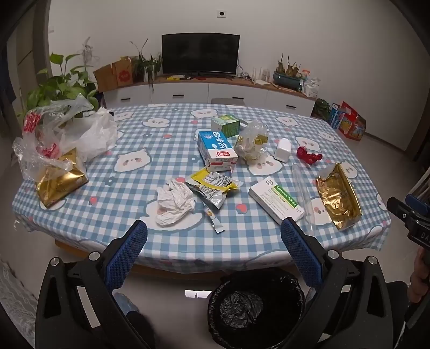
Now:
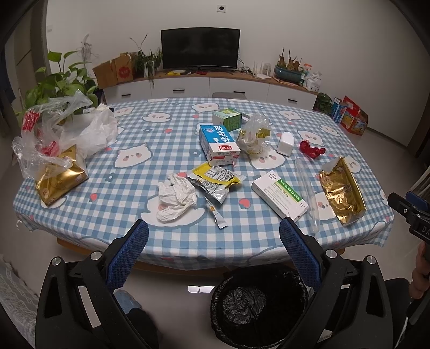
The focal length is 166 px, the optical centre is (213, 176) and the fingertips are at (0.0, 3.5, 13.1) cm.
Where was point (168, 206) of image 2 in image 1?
[167, 210]
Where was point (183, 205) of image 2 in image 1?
[181, 209]
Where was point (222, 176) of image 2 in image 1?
[220, 182]
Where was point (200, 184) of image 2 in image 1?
[198, 189]
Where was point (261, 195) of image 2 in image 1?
[258, 201]
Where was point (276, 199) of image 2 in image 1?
[272, 204]
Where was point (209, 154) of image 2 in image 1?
[207, 160]
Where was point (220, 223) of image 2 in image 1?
[218, 227]
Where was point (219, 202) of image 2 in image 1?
[217, 207]
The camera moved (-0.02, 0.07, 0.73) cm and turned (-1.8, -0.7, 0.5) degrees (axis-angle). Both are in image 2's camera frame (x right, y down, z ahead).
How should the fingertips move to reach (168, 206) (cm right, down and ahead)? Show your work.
Match in image 1: (167, 210)
Lens distortion: small
Corrected for the turn = (167, 210) rotated by (1.8, 0.7, -0.5) degrees = (170, 205)
Parallax in x = 170 - 168 = 2 px, too small to triangulate
Depth by eye ≈ 29.6 cm
Right of the camera ≈ -8.3 cm
Down from the camera ≈ 5.5 cm
From the fingertips = (right, down, depth) - fingertips = (-8.3, 5.5, 29.6) - (0.0, 3.5, 13.1) = (-8.3, 2.0, 16.5) cm
Between the fingers? no
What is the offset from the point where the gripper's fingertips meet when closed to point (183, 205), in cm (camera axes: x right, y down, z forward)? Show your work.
Match in image 1: (181, 209)
Lens distortion: small
Corrected for the turn = (181, 209) rotated by (1.8, 0.7, -0.5) degrees = (184, 204)
Parallax in x = 184 - 183 = 1 px, too small to triangulate
Depth by eye ≈ 29.0 cm
Right of the camera = (x - centre x) × depth / focal length = (183 - 213) × 29.0 / 166 = -5.2 cm
Down from the camera = (y - centre y) × depth / focal length = (205 - 176) × 29.0 / 166 = 5.1 cm
From the fingertips = (right, down, depth) - fingertips = (-5.2, 5.1, 29.0) - (0.0, 3.5, 13.1) = (-5.2, 1.6, 15.9) cm
Between the fingers? no
